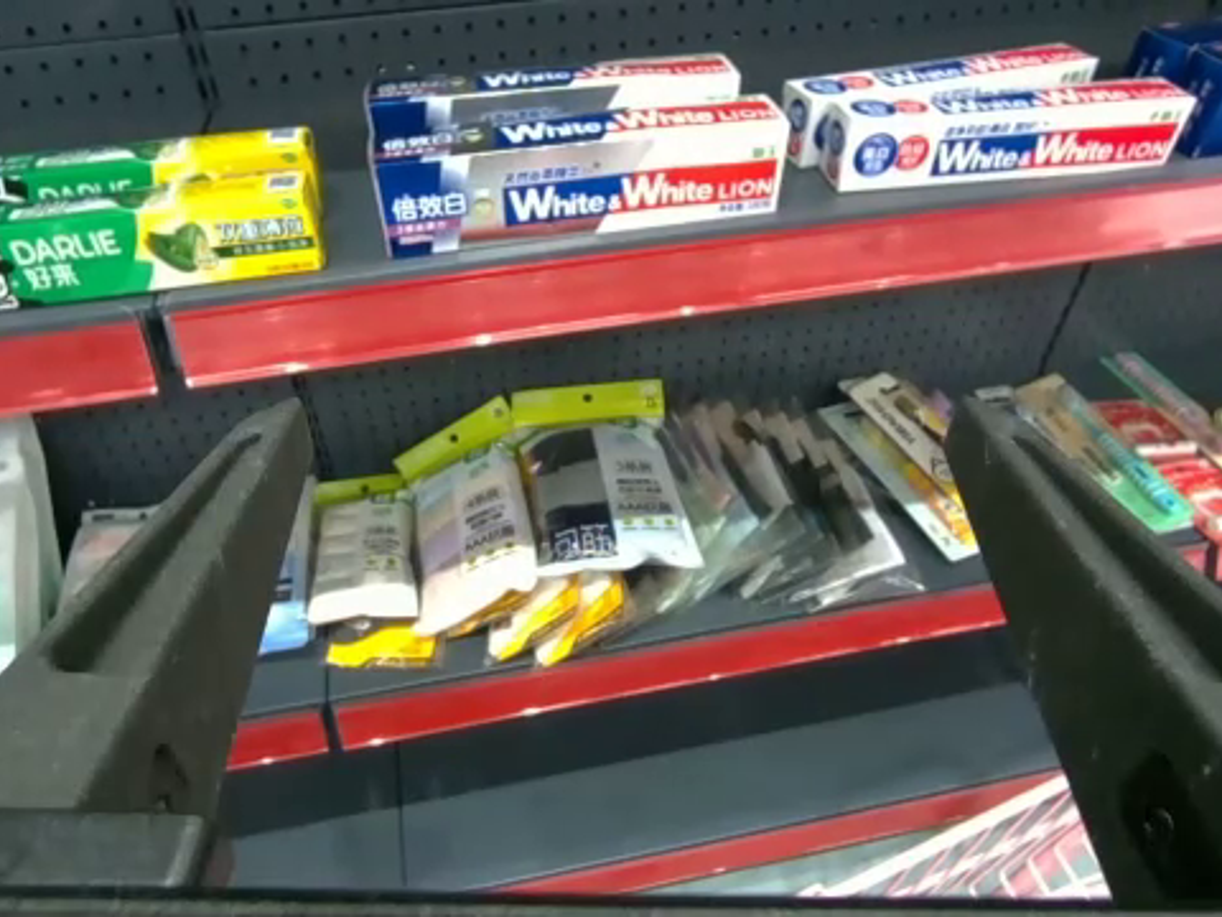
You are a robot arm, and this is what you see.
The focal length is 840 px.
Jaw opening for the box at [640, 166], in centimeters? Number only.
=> 6.4
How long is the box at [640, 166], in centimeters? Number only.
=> 22.7
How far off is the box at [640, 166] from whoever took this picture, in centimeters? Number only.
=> 46.0
